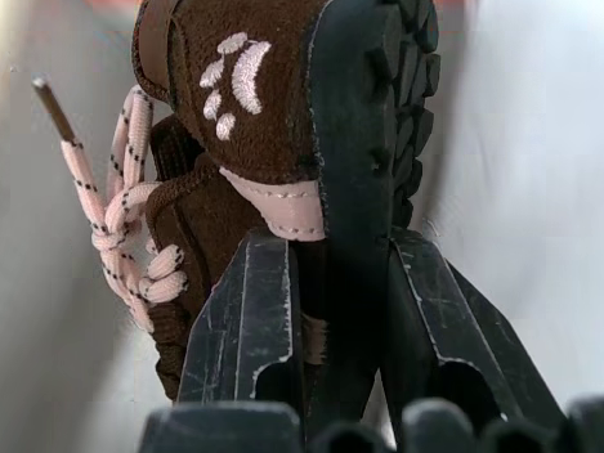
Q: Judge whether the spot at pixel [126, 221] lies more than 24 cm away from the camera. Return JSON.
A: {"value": false}
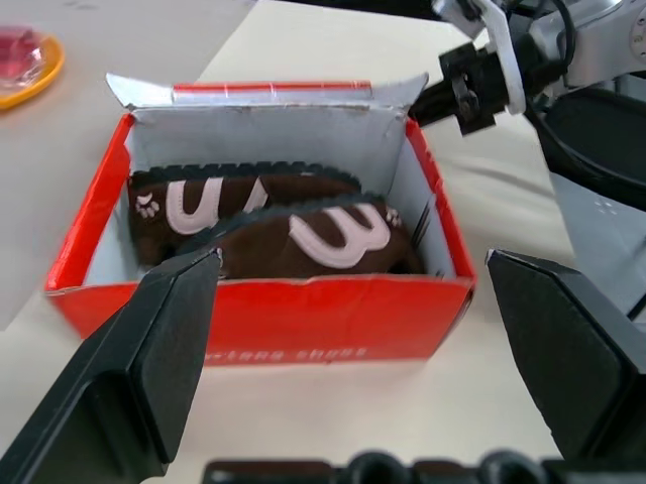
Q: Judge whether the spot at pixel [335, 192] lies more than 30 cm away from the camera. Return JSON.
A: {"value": false}
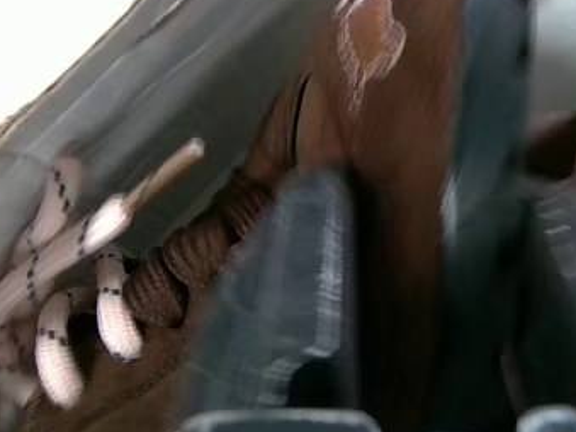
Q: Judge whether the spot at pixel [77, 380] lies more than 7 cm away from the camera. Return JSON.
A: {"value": true}
